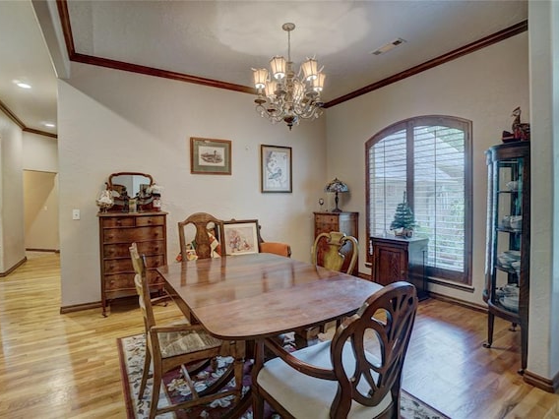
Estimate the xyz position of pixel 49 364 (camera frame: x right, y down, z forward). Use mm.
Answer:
(-1881, 1267, 2426)

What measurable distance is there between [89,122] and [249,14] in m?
2.32

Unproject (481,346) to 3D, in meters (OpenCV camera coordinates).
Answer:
(1.80, 1.23, 2.79)

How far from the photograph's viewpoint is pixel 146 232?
3.61 m

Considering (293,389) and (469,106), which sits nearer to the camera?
(293,389)

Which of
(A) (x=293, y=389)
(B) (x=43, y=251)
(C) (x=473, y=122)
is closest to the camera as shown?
(A) (x=293, y=389)

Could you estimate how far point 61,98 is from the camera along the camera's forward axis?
3484 millimetres

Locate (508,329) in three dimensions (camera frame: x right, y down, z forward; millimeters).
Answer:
(2279, 1204, 3134)

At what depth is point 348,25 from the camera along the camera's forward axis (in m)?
3.04

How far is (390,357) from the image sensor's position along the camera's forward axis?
4.04 feet

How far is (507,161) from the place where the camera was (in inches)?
106

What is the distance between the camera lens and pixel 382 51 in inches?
143

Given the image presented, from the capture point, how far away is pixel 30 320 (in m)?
3.31

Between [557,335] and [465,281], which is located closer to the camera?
[557,335]

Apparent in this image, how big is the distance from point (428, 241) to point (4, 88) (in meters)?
6.53

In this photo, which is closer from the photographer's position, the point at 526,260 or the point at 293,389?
the point at 293,389

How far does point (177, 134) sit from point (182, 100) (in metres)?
0.48

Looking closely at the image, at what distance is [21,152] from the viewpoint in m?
6.35

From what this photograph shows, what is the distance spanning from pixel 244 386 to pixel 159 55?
362 centimetres

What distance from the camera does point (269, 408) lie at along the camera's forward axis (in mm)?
1976

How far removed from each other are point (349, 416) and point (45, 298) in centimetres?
448

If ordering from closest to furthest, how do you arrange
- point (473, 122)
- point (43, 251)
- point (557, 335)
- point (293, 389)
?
point (293, 389), point (557, 335), point (473, 122), point (43, 251)

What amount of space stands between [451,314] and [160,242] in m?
3.49
